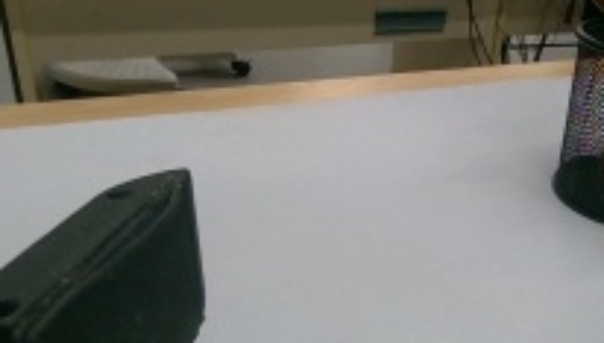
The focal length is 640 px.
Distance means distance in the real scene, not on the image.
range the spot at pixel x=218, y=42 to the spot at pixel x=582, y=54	1.26 meters
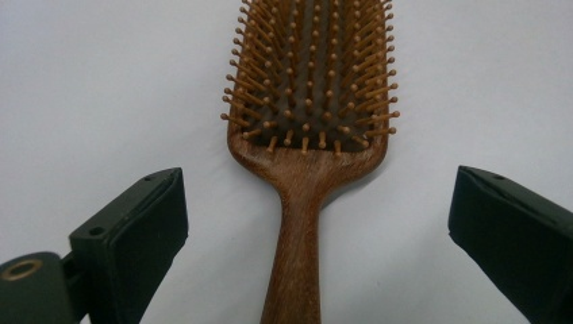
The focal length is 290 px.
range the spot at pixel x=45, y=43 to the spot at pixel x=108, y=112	0.08 meters
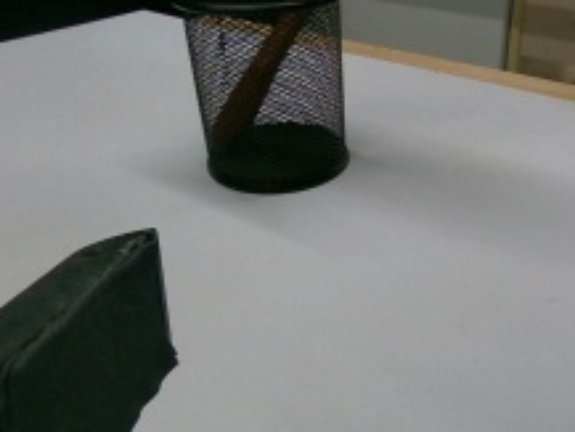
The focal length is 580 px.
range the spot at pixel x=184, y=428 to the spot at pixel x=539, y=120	0.31 meters
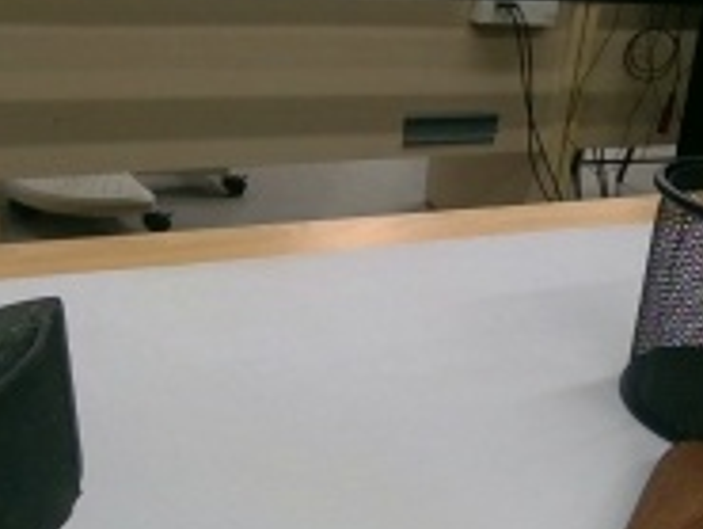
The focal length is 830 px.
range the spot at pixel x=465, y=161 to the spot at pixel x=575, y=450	1.78 meters
